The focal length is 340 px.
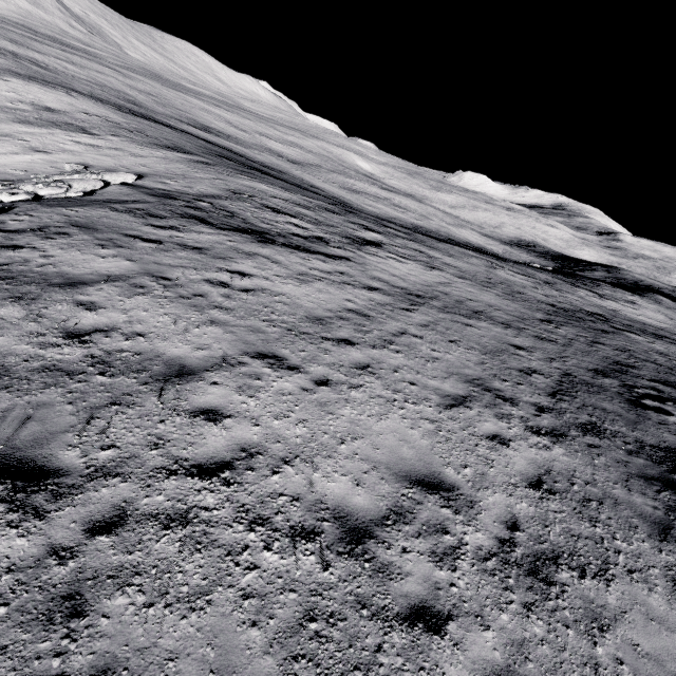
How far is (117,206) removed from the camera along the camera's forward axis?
1273cm

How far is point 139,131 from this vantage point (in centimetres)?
2847

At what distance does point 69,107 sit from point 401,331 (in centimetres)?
3612

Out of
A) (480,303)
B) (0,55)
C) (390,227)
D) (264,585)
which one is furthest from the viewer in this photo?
(0,55)

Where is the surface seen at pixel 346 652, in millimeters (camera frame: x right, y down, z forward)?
(95, 3325, 3576)

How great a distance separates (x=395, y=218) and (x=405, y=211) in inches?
509

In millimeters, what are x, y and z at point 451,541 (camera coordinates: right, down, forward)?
(1669, 2989, 4969)

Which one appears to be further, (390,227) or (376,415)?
(390,227)

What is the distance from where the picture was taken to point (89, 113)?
1130 inches

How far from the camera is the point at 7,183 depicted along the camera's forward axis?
44.2ft

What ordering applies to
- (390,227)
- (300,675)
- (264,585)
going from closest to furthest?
1. (300,675)
2. (264,585)
3. (390,227)

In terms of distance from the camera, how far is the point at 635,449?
819 cm

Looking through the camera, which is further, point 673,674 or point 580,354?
point 580,354

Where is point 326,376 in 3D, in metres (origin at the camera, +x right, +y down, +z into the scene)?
(-0.24, 0.83, 7.29)

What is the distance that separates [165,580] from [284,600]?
4.35 ft

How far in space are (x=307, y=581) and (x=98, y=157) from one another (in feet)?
83.4

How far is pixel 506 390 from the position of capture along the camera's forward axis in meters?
9.09

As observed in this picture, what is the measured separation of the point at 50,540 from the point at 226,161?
33.5m

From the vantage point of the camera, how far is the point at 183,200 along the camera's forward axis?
1532 cm

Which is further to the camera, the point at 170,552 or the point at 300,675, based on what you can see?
the point at 170,552

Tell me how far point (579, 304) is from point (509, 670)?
25.1 metres

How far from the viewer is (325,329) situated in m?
9.06

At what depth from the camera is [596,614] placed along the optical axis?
4.63 meters
